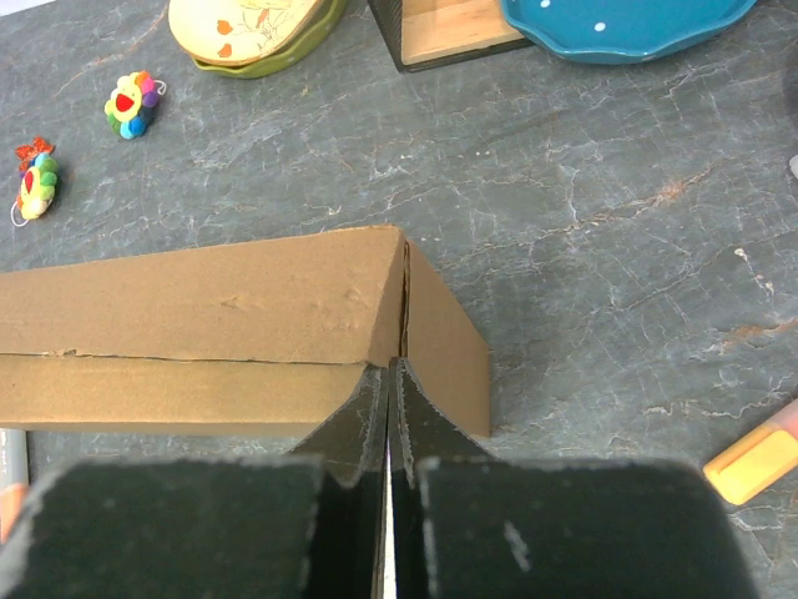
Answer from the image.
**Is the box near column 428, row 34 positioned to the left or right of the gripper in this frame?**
right

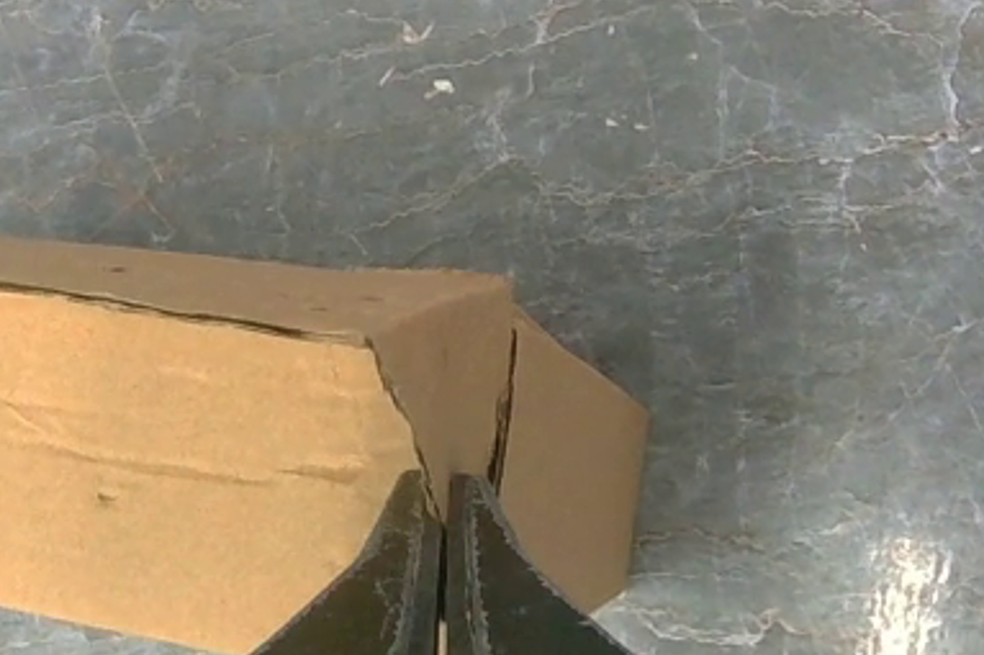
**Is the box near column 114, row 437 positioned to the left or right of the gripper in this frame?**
left

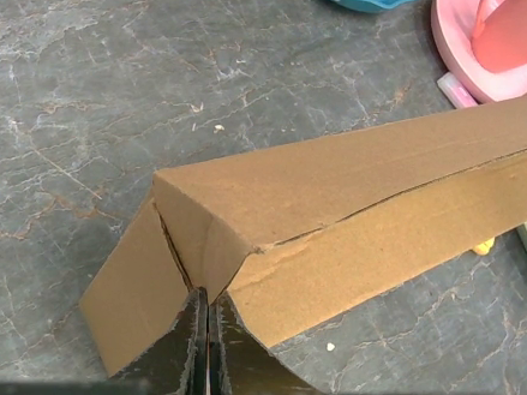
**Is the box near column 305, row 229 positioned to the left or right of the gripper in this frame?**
right

